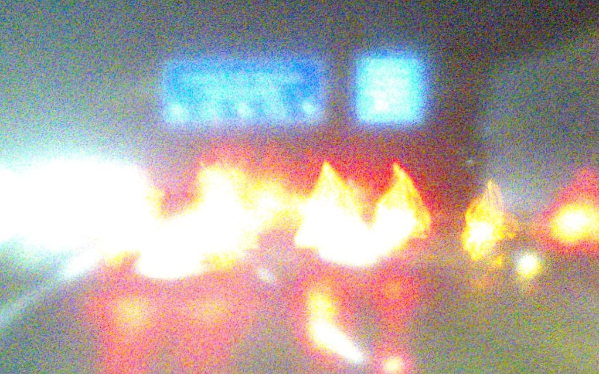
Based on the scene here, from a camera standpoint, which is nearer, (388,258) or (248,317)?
(248,317)

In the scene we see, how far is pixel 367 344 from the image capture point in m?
20.6

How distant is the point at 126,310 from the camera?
29.6m

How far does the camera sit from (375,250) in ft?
130

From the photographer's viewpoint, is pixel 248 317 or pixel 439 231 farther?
pixel 439 231

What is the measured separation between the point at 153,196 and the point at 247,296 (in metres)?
2.03

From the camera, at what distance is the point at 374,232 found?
3951cm

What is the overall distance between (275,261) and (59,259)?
3.19m

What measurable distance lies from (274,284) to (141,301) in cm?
199

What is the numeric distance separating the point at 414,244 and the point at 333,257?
163cm

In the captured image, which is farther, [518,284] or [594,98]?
[518,284]

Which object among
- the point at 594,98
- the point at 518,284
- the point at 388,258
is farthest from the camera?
the point at 388,258

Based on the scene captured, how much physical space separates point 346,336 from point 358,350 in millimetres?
2239

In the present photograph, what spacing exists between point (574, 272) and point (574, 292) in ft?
1.37

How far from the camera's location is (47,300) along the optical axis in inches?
1168

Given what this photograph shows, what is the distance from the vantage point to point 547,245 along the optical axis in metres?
35.9

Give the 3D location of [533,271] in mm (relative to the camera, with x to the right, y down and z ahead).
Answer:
(4189, 1513, 36147)

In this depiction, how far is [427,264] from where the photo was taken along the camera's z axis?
39674 mm

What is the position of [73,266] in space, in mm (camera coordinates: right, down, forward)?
(-3338, 1167, 29581)

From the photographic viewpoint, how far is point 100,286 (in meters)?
29.7

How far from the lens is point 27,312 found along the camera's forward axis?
87.6 ft

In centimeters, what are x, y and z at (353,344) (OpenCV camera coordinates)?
(55, 162, 2077)

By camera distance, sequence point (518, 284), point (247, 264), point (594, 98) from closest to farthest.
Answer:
point (594, 98) < point (247, 264) < point (518, 284)
